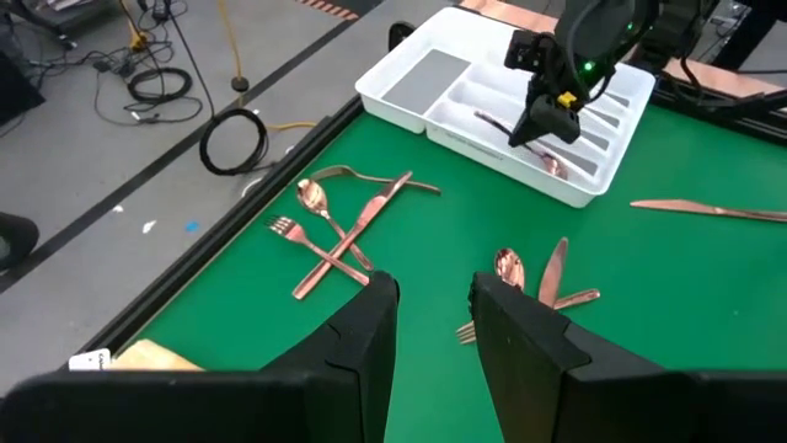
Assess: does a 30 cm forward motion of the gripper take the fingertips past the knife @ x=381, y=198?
no

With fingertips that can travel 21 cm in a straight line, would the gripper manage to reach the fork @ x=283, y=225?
no

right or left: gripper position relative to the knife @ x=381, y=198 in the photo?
right

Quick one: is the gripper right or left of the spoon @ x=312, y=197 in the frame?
right

